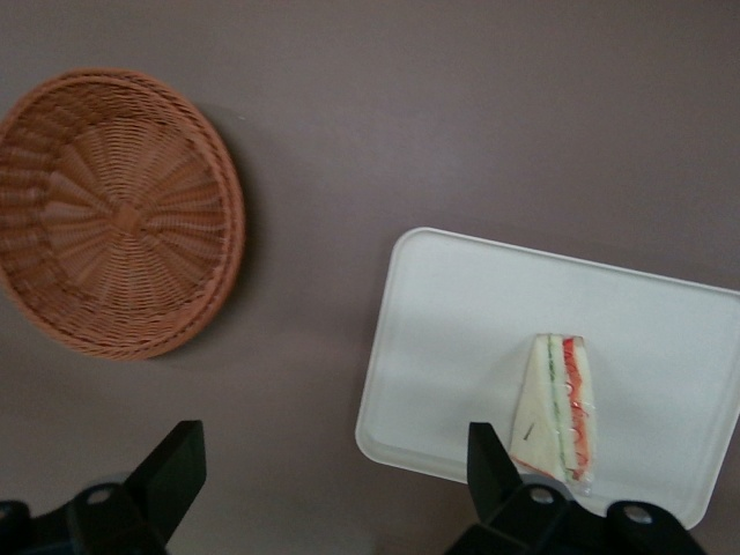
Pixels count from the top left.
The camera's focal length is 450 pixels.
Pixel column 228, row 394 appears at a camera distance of 52.0 cm.
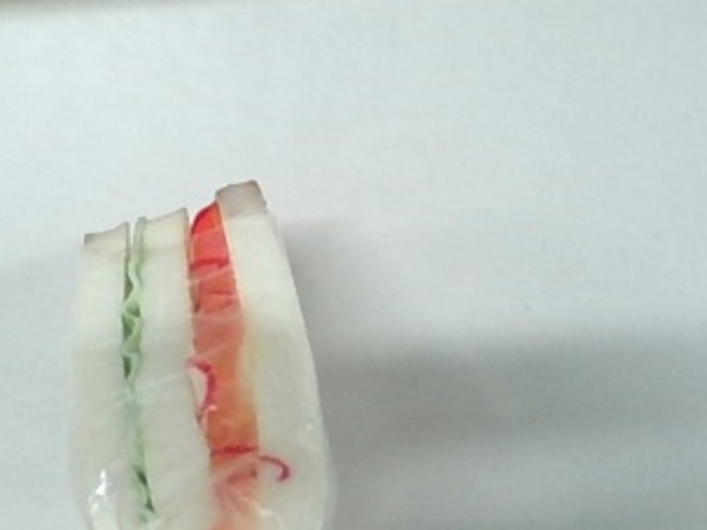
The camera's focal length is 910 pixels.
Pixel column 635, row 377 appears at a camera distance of 29.2 cm.
